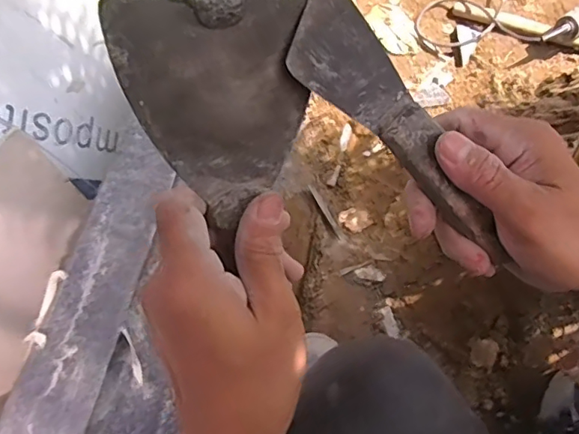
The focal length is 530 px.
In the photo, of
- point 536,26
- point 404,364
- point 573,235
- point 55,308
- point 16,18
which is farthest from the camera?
point 536,26

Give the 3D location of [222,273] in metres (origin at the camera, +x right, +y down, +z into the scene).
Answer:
(-0.028, 0.025, 0.249)

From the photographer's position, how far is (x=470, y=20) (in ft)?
3.26

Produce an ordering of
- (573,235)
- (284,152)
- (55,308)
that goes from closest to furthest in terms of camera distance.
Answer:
(573,235) → (284,152) → (55,308)

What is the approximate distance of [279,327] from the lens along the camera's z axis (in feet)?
0.82

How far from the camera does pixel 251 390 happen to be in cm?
24.1

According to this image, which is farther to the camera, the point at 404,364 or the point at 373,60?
the point at 404,364

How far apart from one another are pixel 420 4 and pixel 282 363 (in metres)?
0.98

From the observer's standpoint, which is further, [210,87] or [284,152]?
[284,152]

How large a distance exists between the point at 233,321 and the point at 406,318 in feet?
2.06

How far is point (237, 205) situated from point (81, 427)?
1.674ft

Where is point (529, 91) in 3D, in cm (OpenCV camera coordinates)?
(42.0, -22.0, 85.2)

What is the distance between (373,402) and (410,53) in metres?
0.83

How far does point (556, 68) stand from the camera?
86.6 cm

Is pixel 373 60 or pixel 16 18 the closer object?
pixel 373 60

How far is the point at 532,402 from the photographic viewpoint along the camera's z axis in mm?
732

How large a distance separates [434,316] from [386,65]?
2.115 ft

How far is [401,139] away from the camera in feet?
0.83

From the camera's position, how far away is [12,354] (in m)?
0.88

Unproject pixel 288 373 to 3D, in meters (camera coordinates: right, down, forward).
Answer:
(0.001, 0.072, 0.252)

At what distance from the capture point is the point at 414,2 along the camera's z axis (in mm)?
1045

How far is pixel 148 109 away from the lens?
23.5 cm

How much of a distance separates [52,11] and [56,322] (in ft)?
1.66
